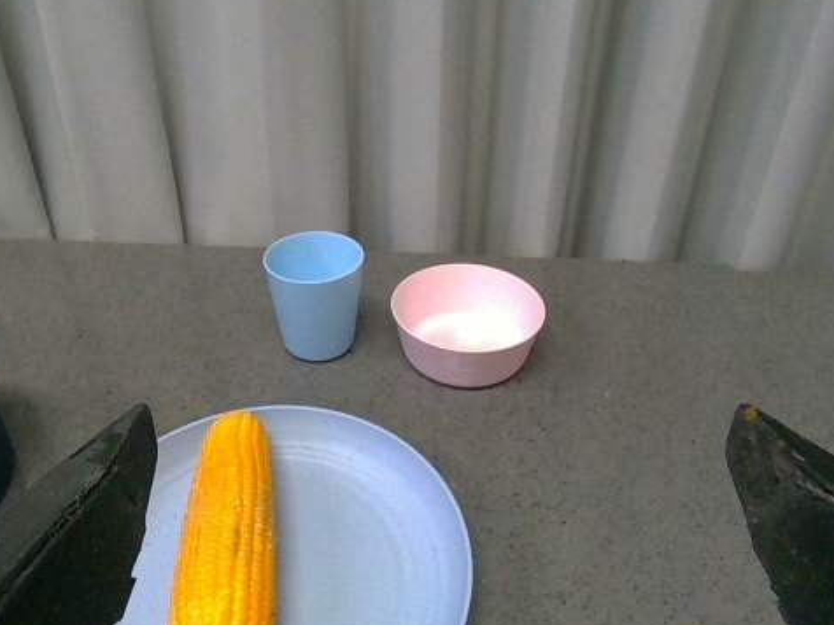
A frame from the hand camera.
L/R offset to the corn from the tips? left by 7.9 centimetres
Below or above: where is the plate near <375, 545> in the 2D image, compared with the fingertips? below
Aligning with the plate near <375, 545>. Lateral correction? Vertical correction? left by 0.6 centimetres and down by 27.4 centimetres
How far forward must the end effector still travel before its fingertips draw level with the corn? 13.6 centimetres
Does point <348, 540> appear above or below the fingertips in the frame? below
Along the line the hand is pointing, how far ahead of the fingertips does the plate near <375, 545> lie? 19.4 centimetres
